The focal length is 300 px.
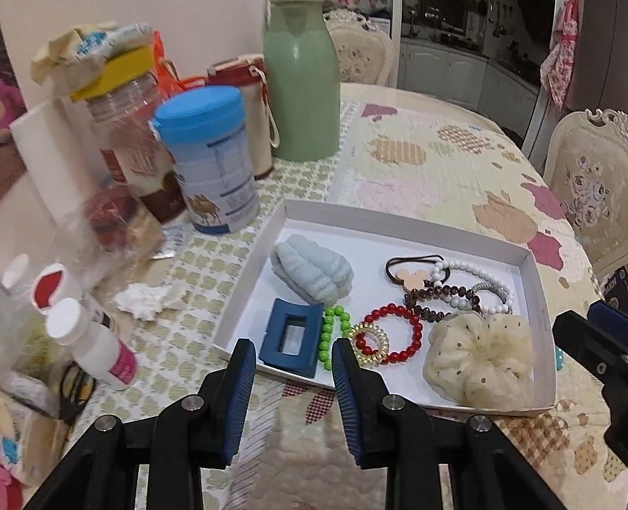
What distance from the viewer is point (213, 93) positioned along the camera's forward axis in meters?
0.287

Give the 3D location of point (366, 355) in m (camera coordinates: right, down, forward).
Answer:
(0.049, 0.092, 0.258)

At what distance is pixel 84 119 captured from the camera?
0.271 meters

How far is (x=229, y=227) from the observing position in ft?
1.219

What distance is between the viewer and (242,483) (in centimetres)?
18.5

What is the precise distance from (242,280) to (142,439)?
23.8 cm

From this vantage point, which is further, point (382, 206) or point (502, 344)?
point (382, 206)

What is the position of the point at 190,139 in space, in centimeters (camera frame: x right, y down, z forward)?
(-12.6, -12.2, 27.0)

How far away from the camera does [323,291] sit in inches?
11.04

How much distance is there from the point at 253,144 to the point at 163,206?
157 mm

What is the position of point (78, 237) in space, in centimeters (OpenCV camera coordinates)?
(-28.6, -2.7, 27.6)

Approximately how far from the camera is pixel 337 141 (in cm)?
50.2

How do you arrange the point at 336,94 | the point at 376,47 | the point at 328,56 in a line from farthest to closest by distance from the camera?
the point at 376,47
the point at 336,94
the point at 328,56

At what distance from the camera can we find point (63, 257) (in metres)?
0.255

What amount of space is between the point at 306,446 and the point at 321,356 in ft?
0.275

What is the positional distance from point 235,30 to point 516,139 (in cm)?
214.2

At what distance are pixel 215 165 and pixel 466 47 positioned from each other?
3.621 meters

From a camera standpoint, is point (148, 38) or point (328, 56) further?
point (328, 56)

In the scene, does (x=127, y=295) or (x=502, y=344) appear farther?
(x=127, y=295)

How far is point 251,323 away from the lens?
0.287m

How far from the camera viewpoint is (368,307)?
0.298 m

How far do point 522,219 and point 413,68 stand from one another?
9.736 feet

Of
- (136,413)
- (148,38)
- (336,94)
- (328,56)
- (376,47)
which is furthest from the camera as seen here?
(376,47)
